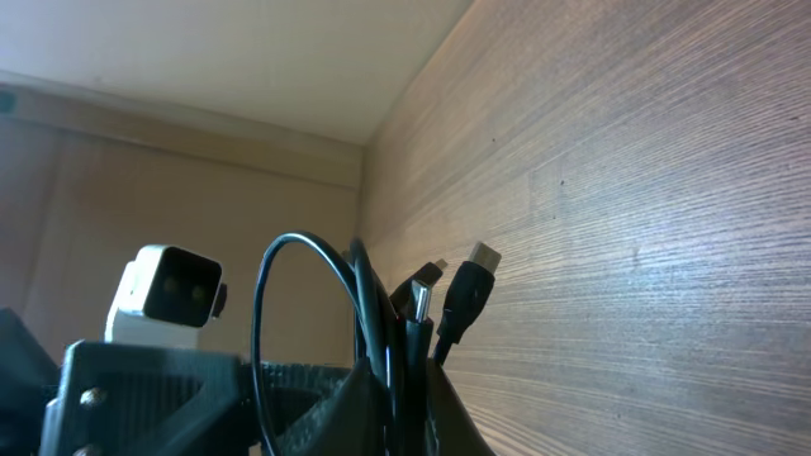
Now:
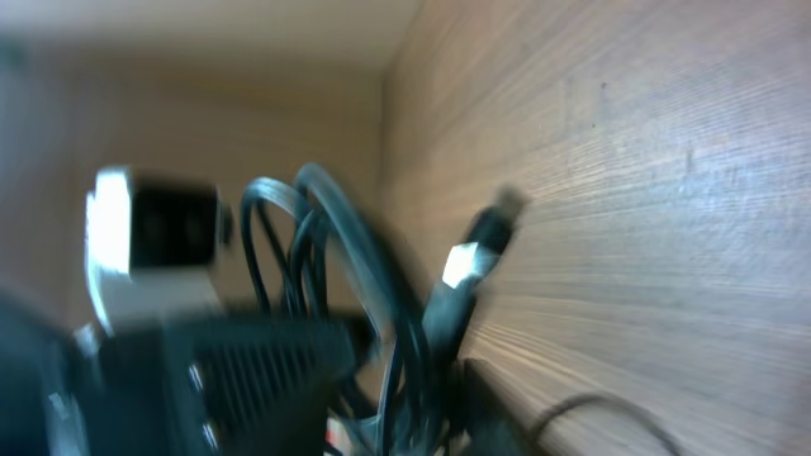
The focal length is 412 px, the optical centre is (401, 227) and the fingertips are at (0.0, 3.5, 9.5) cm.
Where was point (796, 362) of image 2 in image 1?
[735, 450]
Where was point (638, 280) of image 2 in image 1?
[593, 364]
